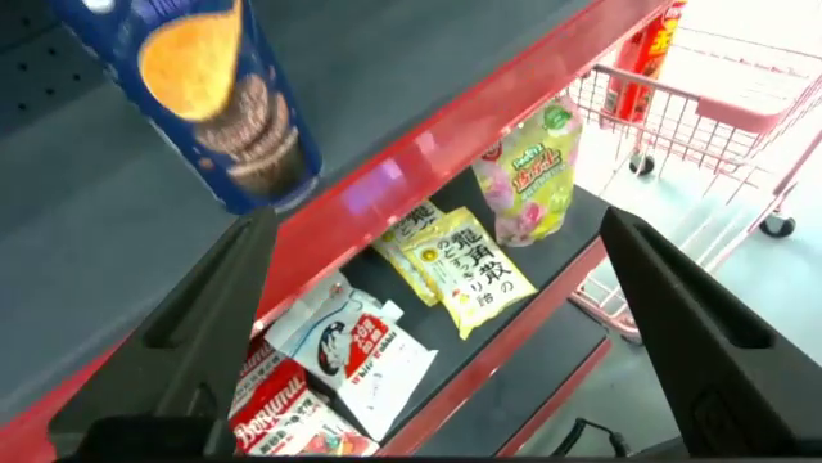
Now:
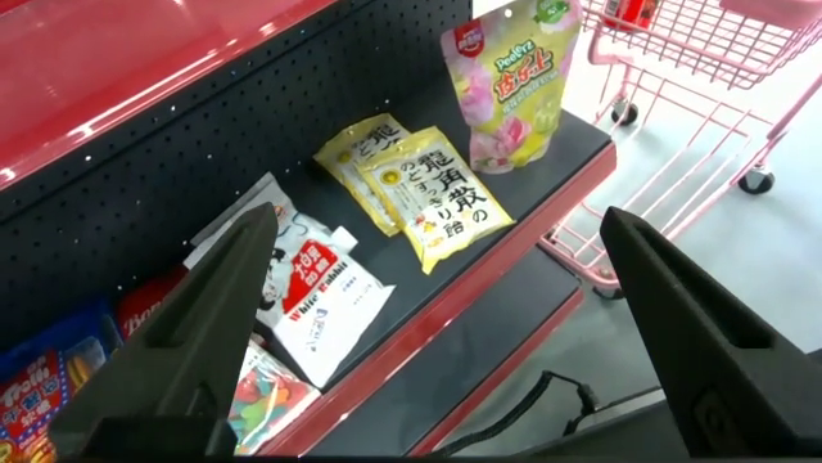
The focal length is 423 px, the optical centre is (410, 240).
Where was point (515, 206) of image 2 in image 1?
[537, 276]
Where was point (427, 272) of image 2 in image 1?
[463, 337]
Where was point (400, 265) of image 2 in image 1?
[440, 332]
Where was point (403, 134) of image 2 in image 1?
[438, 214]
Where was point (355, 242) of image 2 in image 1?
[401, 313]
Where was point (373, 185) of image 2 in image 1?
[414, 262]
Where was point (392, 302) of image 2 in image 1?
[436, 365]
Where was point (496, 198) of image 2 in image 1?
[520, 270]
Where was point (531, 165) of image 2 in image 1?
[549, 237]
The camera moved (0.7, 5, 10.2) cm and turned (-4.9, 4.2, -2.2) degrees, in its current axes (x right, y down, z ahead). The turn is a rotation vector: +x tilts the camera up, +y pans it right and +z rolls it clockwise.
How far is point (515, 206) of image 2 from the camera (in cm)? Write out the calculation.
Match in image 1: (537, 276)
Lens distortion: small
Corrected for the turn = (537, 276) rotated by (4.9, -4.2, 2.2) degrees = (503, 244)
Parallax in y = 244 − 206 = 38 px
Pixels from centre = 244 − 240 = 4 px
Depth = (focal length × move down − pixels from centre × move ahead) / parallax = (423 × 5 − 4 × 10.2) / 38 = (2115 − 40.8) / 38 = 2074.2 / 38 = 54.6 cm
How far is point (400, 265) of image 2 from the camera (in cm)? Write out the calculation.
Match in image 1: (440, 332)
Lens distortion: small
Corrected for the turn = (440, 332) rotated by (4.9, -4.2, 2.2) degrees = (406, 295)
Parallax in y = 295 − 265 = 30 px
Pixels from centre = 295 − 240 = 55 px
Depth = (focal length × move down − pixels from centre × move ahead) / parallax = (423 × 5 − 55 × 10.2) / 30 = (2115 − 561) / 30 = 1554 / 30 = 51.8 cm
